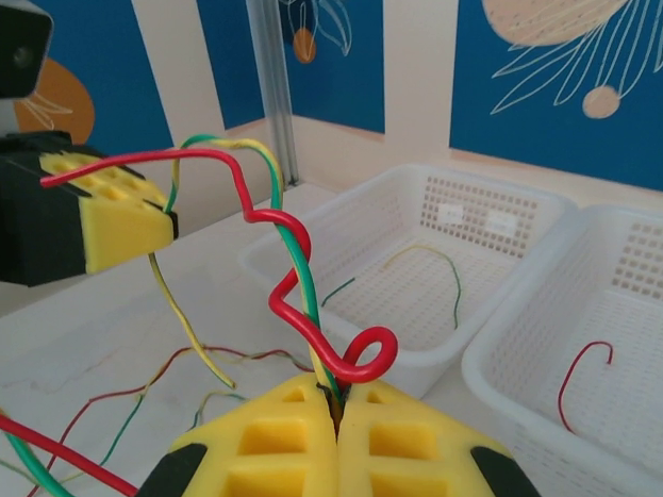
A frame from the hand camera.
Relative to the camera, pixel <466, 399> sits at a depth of 400 millimetres.
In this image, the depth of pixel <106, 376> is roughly 467 millimetres.
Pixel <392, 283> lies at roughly 556 millimetres from the camera.
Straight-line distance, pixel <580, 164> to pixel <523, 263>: 193 millimetres.
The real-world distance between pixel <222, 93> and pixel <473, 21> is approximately 461 millimetres.
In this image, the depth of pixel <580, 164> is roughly 507 millimetres.
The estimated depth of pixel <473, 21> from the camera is 526 millimetres.
